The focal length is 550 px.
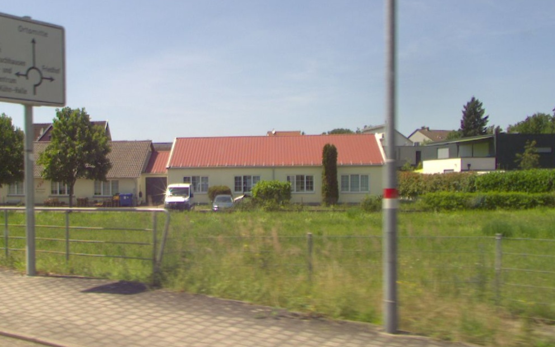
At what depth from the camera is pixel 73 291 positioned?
677cm

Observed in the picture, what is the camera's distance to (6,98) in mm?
7379

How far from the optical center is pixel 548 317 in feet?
25.7

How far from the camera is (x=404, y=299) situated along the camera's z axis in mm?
6778

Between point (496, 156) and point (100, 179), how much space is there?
143ft

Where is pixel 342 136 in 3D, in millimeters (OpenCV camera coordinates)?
(6314, -3622, 58527)

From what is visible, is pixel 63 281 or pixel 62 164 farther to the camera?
pixel 62 164

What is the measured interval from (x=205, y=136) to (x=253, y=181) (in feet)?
28.5

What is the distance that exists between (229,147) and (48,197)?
758 inches

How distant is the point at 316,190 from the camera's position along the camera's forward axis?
53464 mm

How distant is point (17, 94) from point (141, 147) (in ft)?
166

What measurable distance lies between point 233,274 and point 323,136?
169 ft

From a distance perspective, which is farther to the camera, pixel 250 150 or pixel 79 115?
pixel 250 150

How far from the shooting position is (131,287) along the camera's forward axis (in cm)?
712

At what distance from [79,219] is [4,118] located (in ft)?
55.1

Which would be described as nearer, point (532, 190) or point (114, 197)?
point (532, 190)

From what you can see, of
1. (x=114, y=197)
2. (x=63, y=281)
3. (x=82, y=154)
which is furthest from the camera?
(x=114, y=197)

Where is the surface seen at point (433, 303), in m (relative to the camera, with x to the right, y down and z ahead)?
(1.80, 1.49, 6.90)

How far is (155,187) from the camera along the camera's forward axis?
54.9 metres

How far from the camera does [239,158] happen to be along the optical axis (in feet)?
178

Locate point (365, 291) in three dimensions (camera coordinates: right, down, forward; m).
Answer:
(1.04, 1.38, 6.94)

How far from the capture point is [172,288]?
7433 mm

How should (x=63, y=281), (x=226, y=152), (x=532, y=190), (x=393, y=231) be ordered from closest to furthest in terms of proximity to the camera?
(x=63, y=281)
(x=393, y=231)
(x=532, y=190)
(x=226, y=152)
